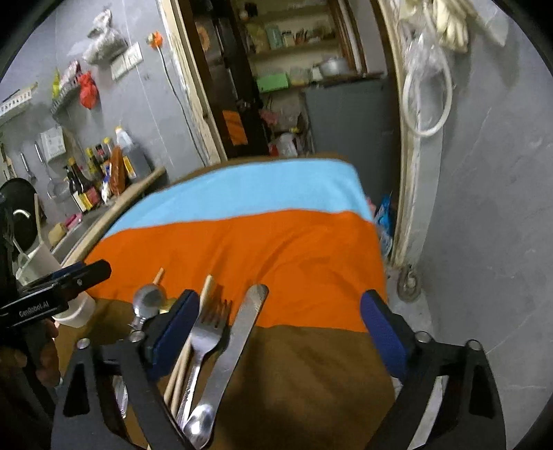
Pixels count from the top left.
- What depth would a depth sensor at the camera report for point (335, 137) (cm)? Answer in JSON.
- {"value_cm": 94.6}
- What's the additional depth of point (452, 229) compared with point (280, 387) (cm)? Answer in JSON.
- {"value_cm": 44.5}
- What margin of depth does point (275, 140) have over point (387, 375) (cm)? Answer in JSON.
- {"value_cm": 147.9}
